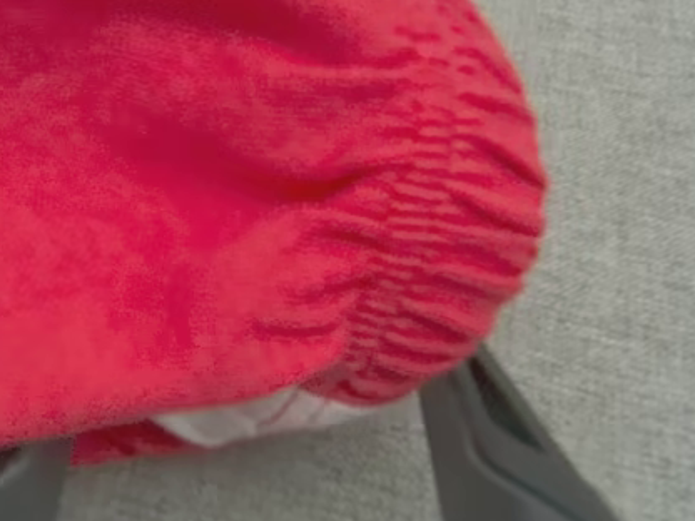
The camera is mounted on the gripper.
The range offset of the surface at x=580, y=206 beyond the surface at x=485, y=117 is 0.062 m.
As far as I can tell, the surface at x=241, y=89 is 0.084 m from the camera.
The range from the camera to the surface at x=192, y=491 is 0.109 m.
Along the camera's viewing axis, the surface at x=669, y=294 is 0.141 m out.
